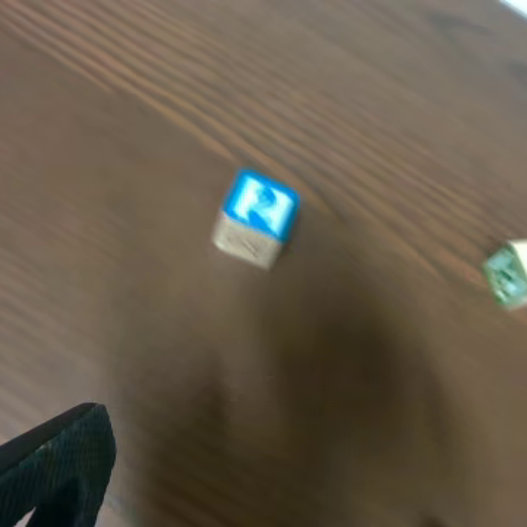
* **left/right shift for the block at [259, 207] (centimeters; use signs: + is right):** -3.1
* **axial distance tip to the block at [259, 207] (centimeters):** 14.0
